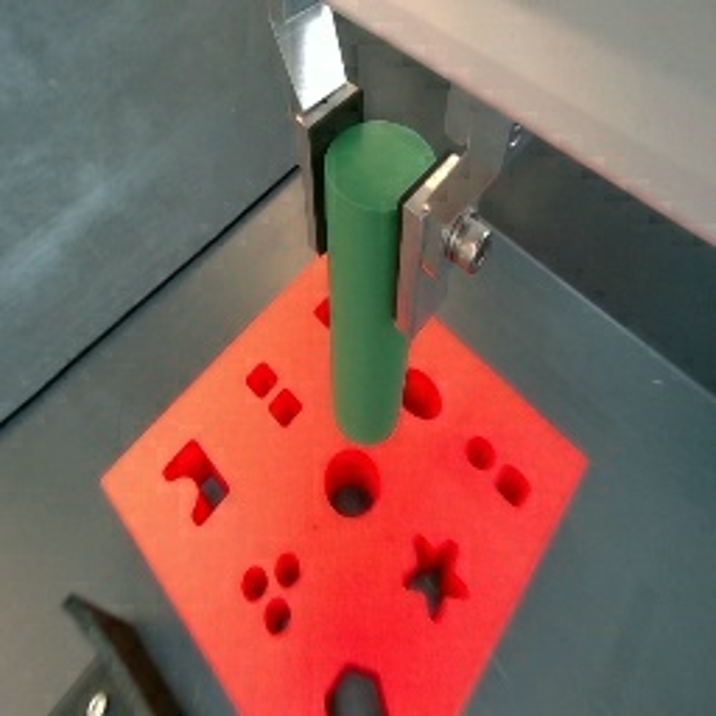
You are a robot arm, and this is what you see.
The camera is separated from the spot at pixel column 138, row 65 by 15.5in.
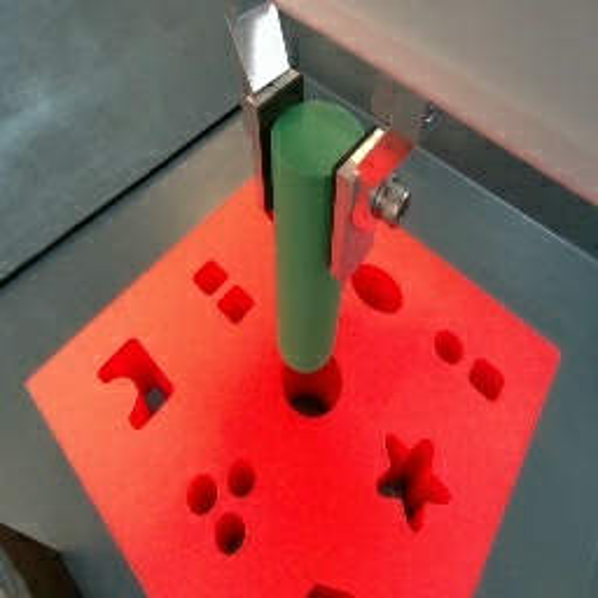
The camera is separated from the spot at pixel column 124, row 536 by 6.7in.
